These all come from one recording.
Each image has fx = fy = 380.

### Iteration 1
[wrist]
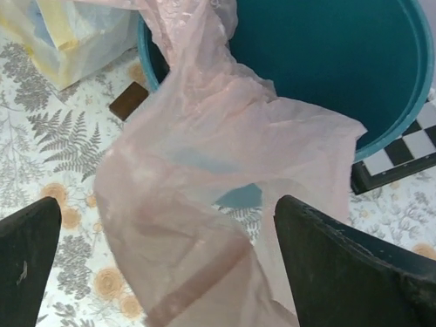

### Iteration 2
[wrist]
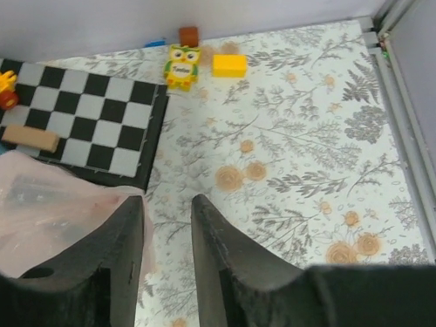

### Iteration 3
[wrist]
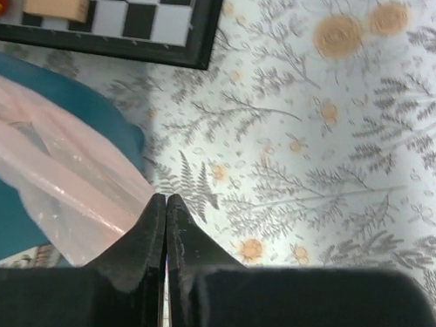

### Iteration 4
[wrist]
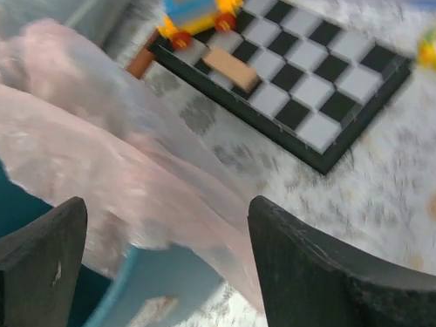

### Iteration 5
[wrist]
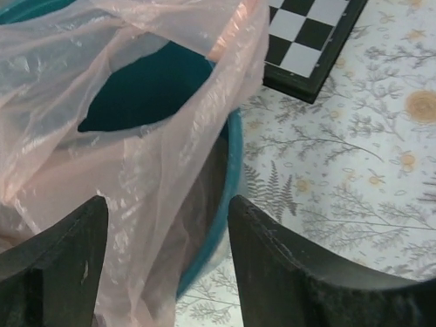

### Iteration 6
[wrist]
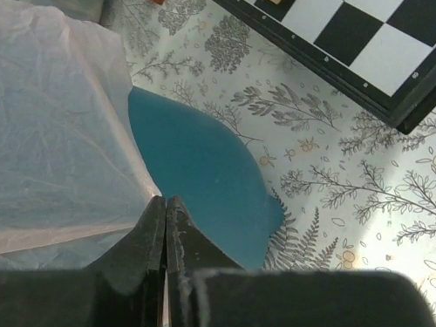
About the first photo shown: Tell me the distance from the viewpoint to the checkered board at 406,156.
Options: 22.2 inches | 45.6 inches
22.2 inches
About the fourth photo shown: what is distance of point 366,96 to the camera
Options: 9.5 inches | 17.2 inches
17.2 inches
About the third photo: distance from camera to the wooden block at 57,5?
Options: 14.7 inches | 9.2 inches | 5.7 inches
14.7 inches
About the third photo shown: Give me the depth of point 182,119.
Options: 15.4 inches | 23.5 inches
15.4 inches
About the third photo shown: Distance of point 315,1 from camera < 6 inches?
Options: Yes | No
No
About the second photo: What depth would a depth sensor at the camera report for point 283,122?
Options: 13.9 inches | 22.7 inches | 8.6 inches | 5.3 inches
22.7 inches
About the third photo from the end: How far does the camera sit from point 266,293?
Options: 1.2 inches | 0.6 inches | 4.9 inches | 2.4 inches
4.9 inches
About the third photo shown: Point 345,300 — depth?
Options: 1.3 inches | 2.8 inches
1.3 inches
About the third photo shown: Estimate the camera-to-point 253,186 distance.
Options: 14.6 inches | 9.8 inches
14.6 inches
